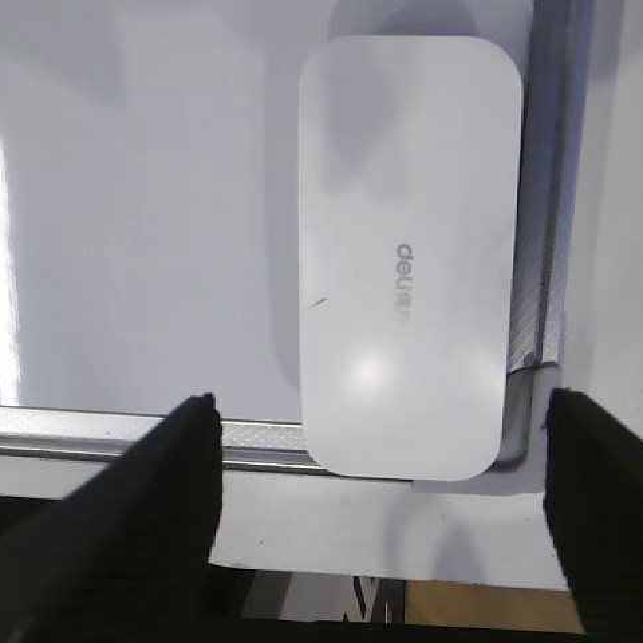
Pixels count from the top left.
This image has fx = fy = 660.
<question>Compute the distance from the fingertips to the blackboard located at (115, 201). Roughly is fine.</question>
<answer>Around 15 cm</answer>
